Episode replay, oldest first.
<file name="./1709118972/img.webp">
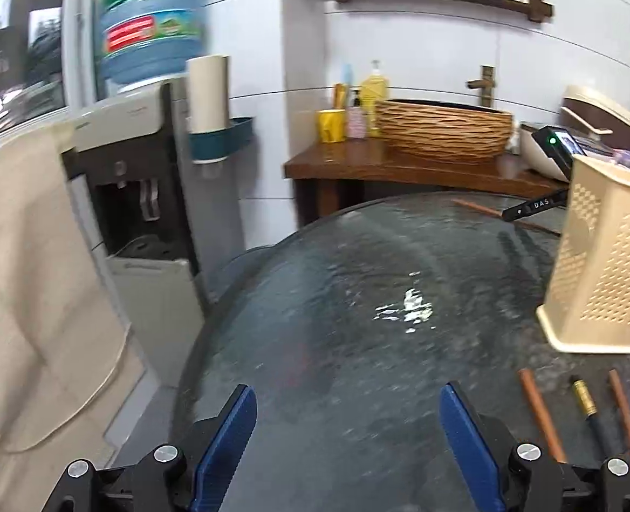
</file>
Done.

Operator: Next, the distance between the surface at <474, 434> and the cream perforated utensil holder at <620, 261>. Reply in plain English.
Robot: Around 205 mm.
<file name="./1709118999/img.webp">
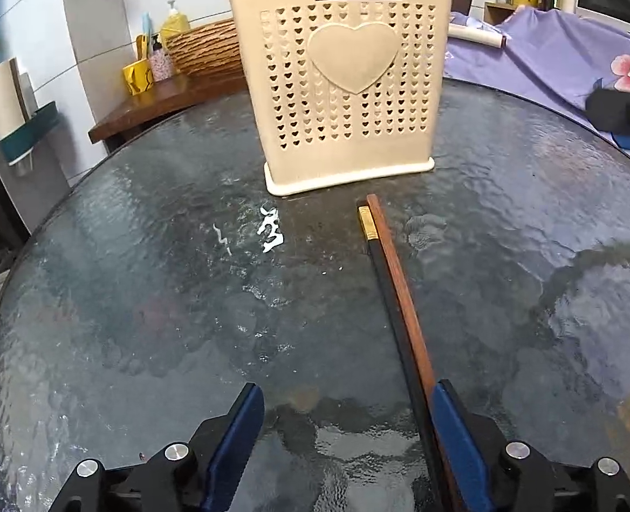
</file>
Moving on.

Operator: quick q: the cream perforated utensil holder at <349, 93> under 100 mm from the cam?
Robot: No
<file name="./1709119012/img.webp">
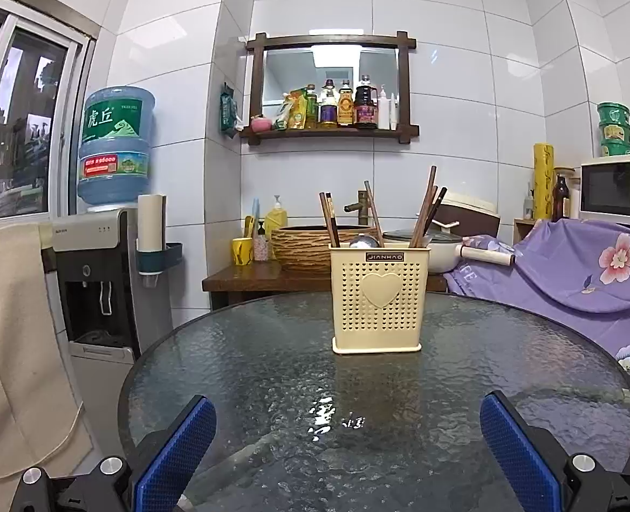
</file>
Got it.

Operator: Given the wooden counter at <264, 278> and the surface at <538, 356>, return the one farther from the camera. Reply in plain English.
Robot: That's the wooden counter at <264, 278>.
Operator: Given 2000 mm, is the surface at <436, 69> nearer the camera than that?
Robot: Yes
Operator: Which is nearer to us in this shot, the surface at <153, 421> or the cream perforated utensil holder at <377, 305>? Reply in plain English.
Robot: The surface at <153, 421> sits closer.
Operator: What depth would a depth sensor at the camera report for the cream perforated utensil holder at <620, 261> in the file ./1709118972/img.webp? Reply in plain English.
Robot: About 165 mm.
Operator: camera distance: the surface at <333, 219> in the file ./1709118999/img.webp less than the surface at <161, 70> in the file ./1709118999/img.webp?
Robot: Yes
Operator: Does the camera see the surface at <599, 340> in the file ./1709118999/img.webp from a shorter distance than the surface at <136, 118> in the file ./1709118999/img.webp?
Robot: Yes
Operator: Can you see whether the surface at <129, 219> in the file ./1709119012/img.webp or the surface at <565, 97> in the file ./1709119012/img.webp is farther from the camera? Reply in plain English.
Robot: The farther one is the surface at <565, 97> in the file ./1709119012/img.webp.
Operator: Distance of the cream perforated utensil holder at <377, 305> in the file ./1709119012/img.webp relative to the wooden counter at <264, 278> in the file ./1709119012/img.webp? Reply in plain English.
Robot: The distance is about 640 mm.
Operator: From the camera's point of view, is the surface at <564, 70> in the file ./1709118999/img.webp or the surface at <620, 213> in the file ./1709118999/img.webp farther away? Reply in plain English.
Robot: The surface at <564, 70> in the file ./1709118999/img.webp is the more distant one.
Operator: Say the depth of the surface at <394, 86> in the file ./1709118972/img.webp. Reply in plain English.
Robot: 1028 mm or so.
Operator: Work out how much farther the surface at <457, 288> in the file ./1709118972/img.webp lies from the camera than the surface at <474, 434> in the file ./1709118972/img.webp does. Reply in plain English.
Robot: Estimated 236 mm.
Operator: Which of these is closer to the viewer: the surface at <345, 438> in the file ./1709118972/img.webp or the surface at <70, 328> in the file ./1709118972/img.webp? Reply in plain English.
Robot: I'd say the surface at <345, 438> in the file ./1709118972/img.webp.
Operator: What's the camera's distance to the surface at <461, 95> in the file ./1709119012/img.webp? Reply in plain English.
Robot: Around 1323 mm.
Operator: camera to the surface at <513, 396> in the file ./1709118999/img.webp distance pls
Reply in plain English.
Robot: 117 mm, roughly.
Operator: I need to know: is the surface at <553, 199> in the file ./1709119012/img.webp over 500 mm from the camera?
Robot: Yes
